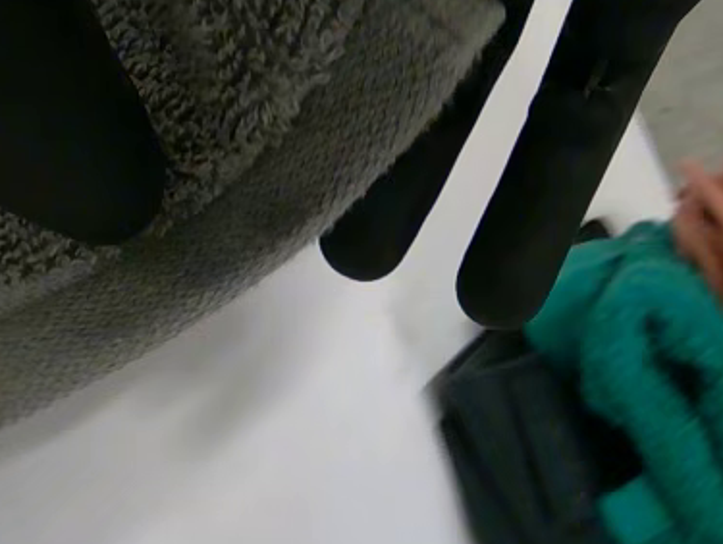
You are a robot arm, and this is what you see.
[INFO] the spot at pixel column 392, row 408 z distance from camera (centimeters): 26
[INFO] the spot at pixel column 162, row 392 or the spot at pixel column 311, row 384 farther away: spot at pixel column 311, row 384
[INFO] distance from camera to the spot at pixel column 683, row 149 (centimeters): 59
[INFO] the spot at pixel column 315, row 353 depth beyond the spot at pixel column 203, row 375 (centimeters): 3
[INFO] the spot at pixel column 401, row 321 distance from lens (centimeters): 27
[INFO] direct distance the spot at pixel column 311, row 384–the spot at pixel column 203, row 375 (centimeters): 4
